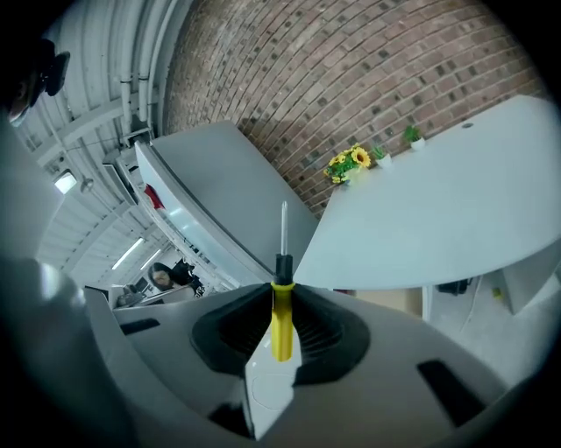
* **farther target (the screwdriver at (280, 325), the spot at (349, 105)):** The spot at (349, 105).
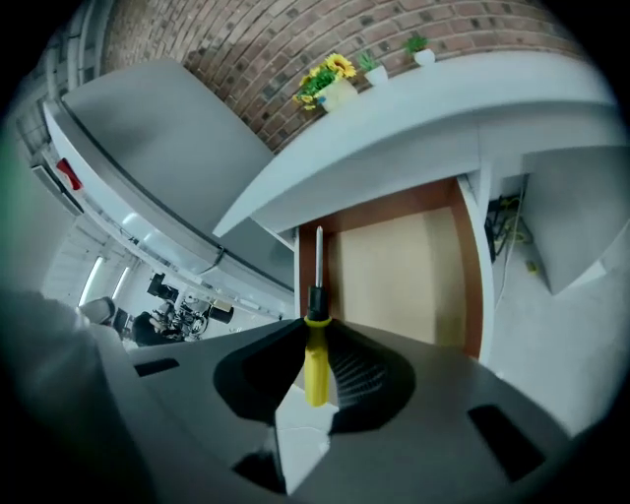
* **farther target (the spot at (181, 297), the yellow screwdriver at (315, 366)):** The spot at (181, 297).
